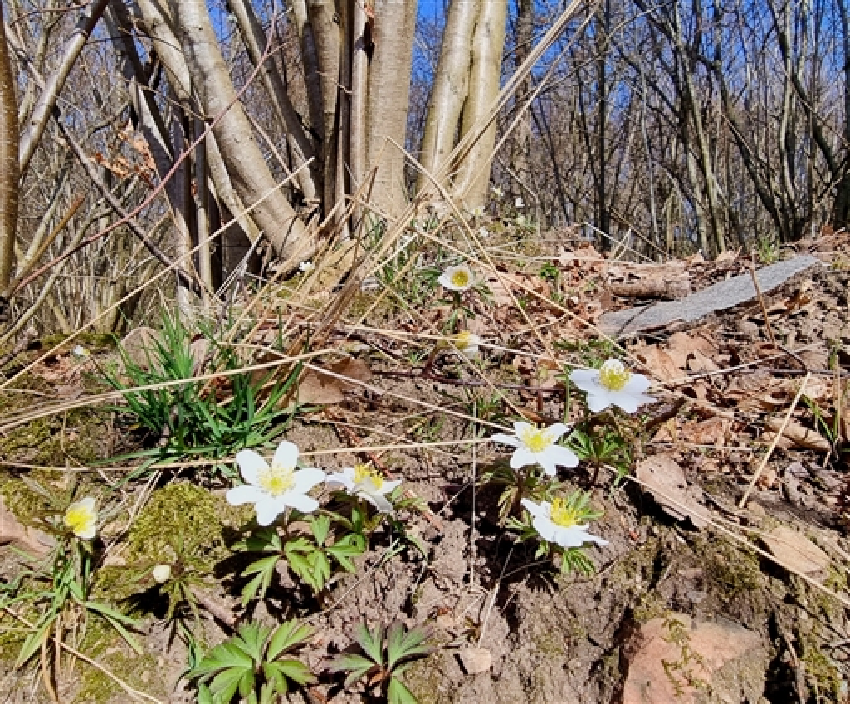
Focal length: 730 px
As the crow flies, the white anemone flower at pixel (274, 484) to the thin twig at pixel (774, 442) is 9.3 in.
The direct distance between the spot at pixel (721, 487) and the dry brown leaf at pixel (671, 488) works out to 1.1 in.
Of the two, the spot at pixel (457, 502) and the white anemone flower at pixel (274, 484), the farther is the spot at pixel (457, 502).
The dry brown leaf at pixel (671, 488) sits 13.7 in from the camera.
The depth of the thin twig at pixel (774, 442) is 13.8 in.
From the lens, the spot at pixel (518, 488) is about 13.0 in away.
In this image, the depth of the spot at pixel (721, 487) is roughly 14.1 in.
